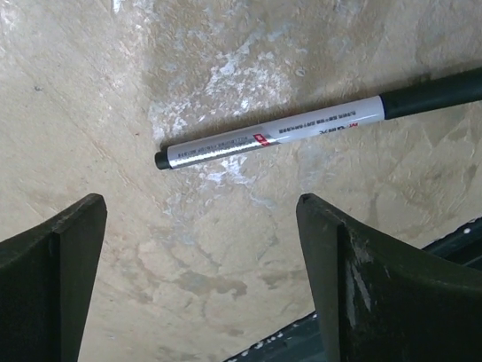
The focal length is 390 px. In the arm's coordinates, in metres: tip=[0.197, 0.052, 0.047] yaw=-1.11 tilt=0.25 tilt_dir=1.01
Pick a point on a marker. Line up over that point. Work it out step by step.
Marker: pixel (478, 84)
Where the gripper would land: (214, 159)
Offset right in the picture: about 0.099 m
Offset up in the picture: about 0.050 m
Picture right, in the arm's axes = (cos(yaw), sin(yaw)) = (cos(-1.11), sin(-1.11)) = (0.445, -0.896)
Picture up, in the arm's axes = (-sin(yaw), cos(yaw)) = (0.896, 0.445)
Move = offset right * picture right + offset up * picture up = 0.099 * (0.445, -0.896) + 0.050 * (0.896, 0.445) = (0.089, -0.066) m
New position = tip + move = (0.197, 0.052) + (0.089, -0.066) = (0.286, -0.014) m
Distance to move = sqrt(0.089^2 + (-0.066)^2) = 0.111 m
Lined up before moving (within 0.02 m)? 0.111 >= 0.02, so no
